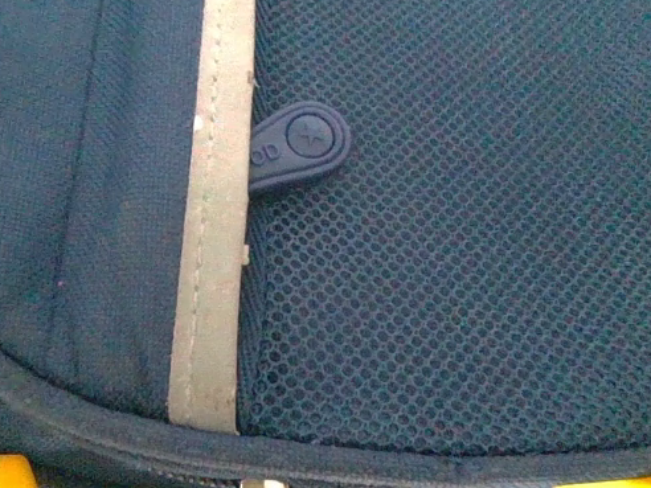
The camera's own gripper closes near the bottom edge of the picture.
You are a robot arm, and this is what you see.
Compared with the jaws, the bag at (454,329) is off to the right.
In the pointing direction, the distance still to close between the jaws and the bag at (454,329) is 0.7 inches.
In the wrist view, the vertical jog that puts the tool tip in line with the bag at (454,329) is 0.9 inches up.
